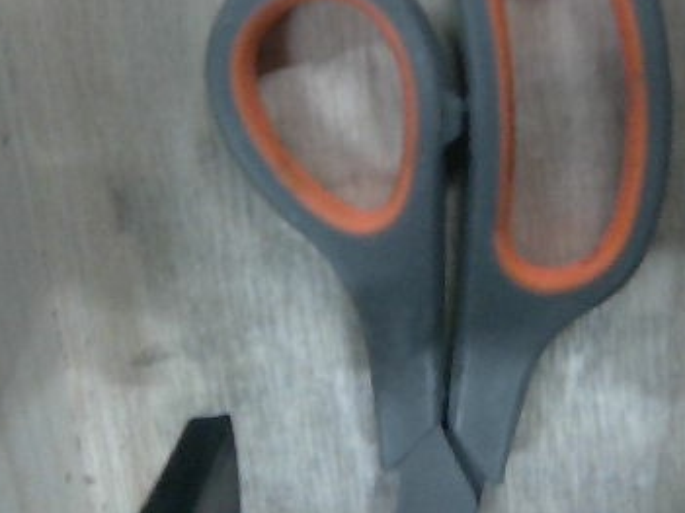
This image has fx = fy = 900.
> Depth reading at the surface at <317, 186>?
0.161 m
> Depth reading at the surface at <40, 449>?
0.165 m
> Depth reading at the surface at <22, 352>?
0.162 m
